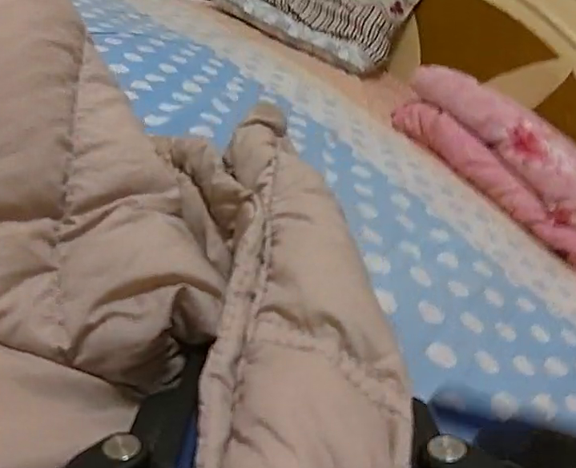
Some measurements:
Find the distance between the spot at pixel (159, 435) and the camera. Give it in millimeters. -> 83 millimeters
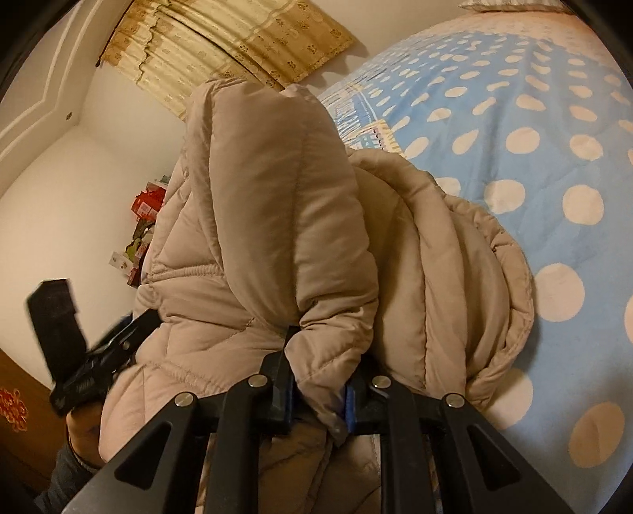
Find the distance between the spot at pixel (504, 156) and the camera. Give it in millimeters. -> 125 millimeters
